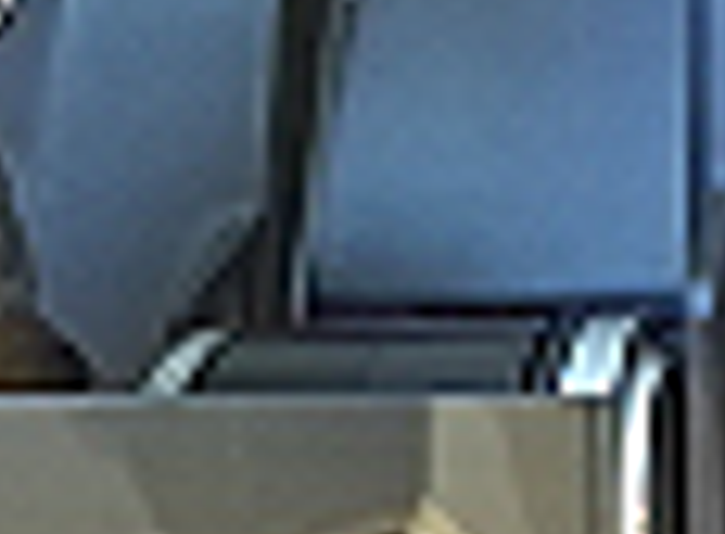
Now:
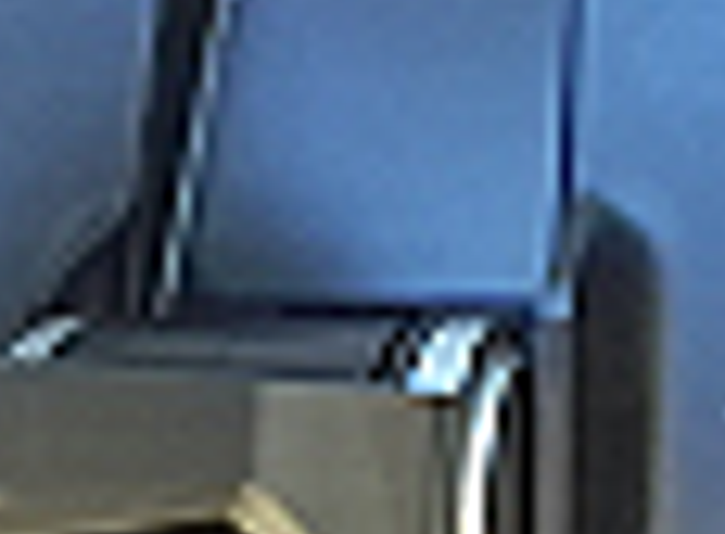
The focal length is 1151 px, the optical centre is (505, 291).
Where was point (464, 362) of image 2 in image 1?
[615, 362]
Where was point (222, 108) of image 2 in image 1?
[341, 111]
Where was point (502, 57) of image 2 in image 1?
[625, 48]
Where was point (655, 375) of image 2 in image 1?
out of view
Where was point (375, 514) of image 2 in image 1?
[540, 526]
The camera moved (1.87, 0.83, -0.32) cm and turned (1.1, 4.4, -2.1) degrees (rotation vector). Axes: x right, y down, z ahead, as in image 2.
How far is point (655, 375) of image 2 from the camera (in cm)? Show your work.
Same point in image 1: out of view, so can't triangulate
Estimated depth ≈ 40.5 cm
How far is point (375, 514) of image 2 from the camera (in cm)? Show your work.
Same point in image 1: (540, 526)
Lens distortion: small
Without the rotation = (540, 526) rotated by (-1.1, -4.4, 2.1) degrees = (442, 549)
Shift in x = 442 - 375 = 67 px
Pixels from centre = 442 - 505 = -63 px
Depth = (focal length × move right - pixels from centre × move ahead) / shift = (1151 × 1.87 - (-63) × (-0.32)) / 67 = (2152.37 - 20.16) / 67 = 2132.21 / 67 = 31.8 cm
